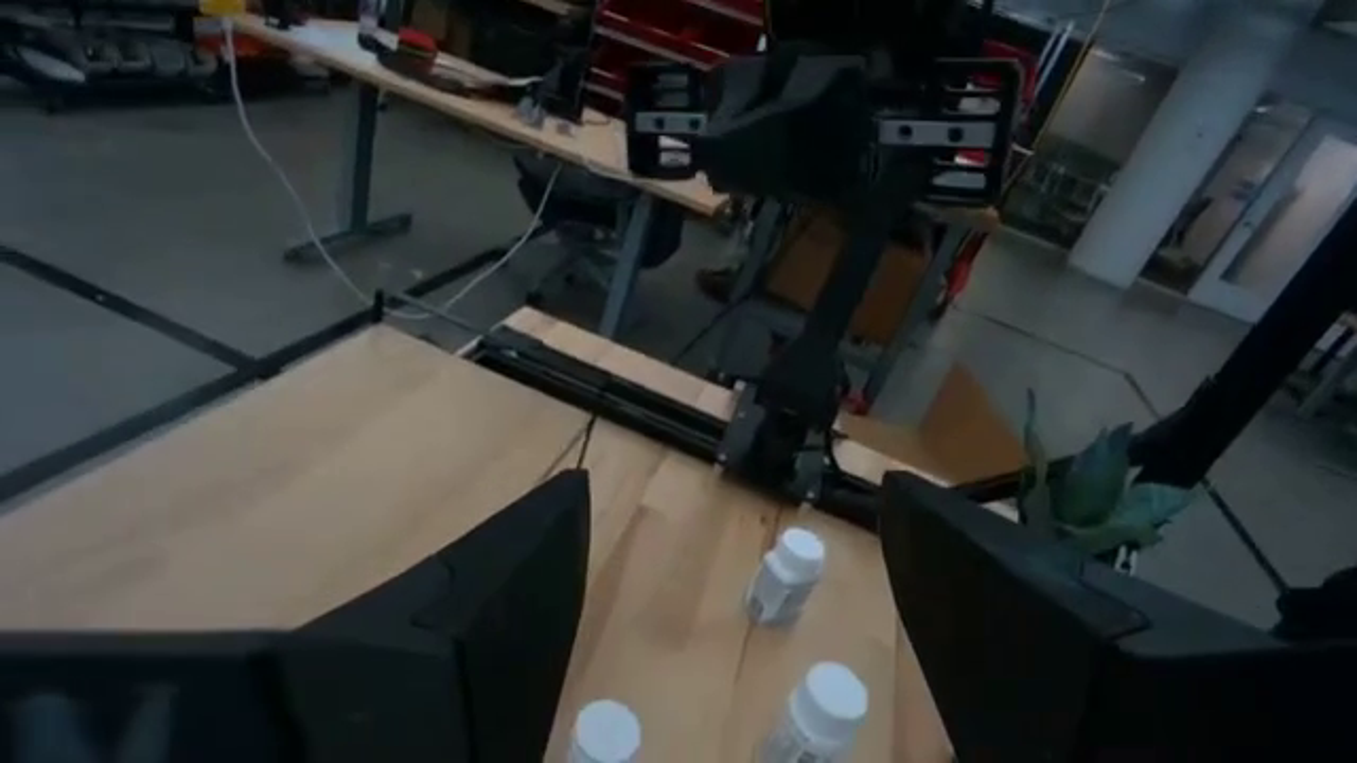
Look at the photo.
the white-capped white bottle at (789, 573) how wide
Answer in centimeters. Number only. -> 4.7
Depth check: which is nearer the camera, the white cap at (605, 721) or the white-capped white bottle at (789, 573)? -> white cap
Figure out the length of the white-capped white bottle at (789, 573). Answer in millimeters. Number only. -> 95
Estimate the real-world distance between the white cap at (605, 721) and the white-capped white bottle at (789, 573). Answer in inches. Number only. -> 9.1
